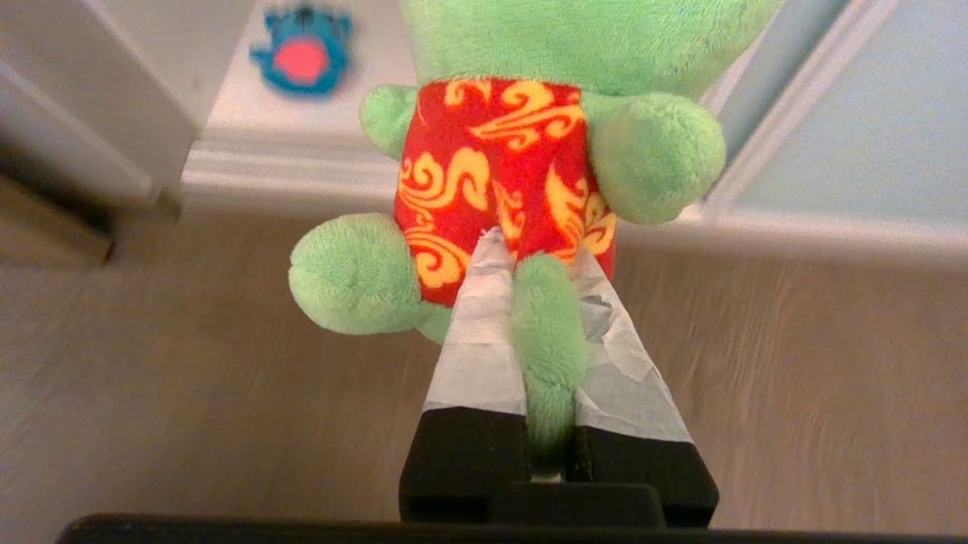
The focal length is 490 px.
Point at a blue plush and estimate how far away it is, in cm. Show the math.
Location: (304, 59)
Opposite edges: (269, 44), (348, 55)
Size in pixels = √((348 − 269)² + (55 − 44)²) = 80 px
Actual size ≈ 12.4 cm
Depth = focal length × actual size / size in pixels = 490 × 12.4 / 80 = 76.0 cm
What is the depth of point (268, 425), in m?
0.705
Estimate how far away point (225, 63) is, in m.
0.832
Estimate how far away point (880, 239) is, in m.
0.719
